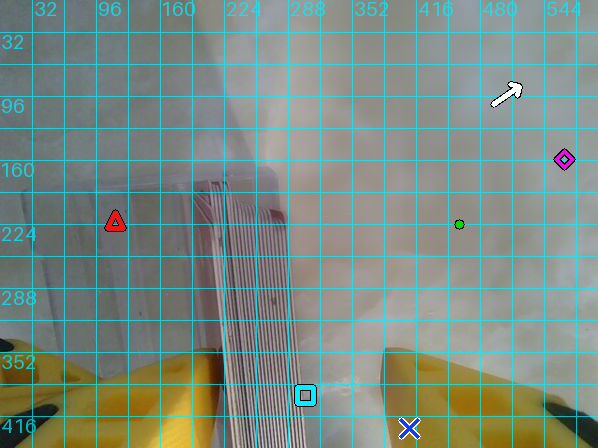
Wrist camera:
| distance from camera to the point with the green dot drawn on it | 16 cm |
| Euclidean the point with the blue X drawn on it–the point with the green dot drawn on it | 11 cm |
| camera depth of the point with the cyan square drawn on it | 18 cm |
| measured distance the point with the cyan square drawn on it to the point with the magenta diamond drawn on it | 16 cm |
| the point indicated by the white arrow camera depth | 15 cm |
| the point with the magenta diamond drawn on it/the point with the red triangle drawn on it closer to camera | the point with the magenta diamond drawn on it |
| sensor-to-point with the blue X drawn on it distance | 7 cm |
